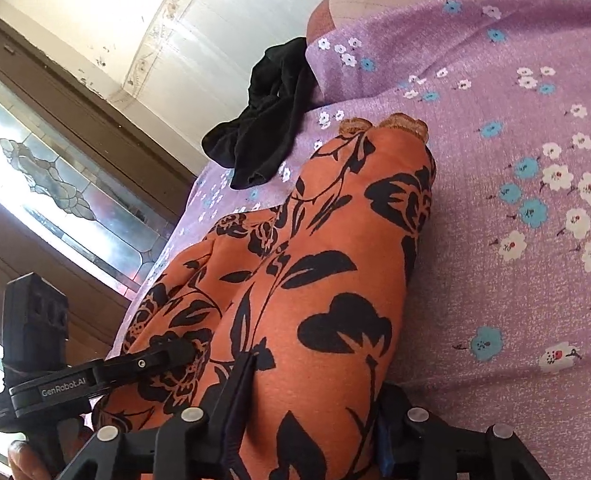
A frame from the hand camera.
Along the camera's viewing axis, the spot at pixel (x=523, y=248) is 12.8 centimeters out.
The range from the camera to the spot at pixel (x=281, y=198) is 37.6 centimeters.
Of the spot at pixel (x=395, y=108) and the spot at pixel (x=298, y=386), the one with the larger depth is the spot at pixel (x=395, y=108).
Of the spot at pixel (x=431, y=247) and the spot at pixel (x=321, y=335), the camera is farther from the spot at pixel (x=431, y=247).
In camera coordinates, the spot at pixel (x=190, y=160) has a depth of 118.9 centimeters.
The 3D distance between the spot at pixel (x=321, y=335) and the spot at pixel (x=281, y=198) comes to 29.9 centimeters.
